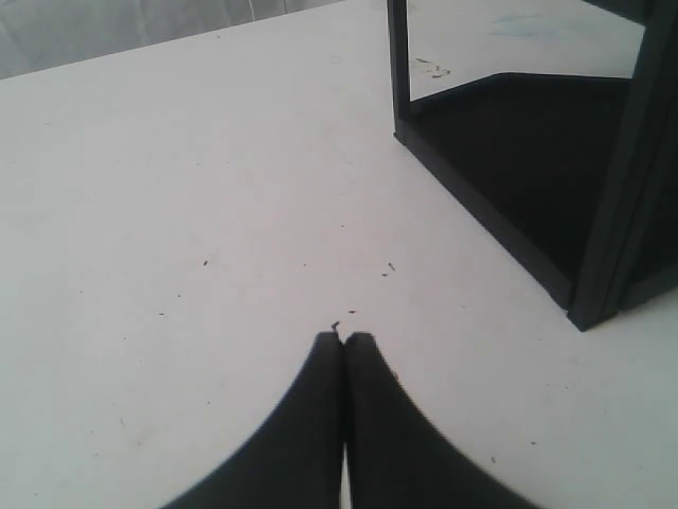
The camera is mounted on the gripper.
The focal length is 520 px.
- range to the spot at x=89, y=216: 0.450 metres.
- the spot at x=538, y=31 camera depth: 0.631 metres.
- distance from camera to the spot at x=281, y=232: 0.399 metres.
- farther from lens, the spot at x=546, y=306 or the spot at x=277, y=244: The spot at x=277, y=244.
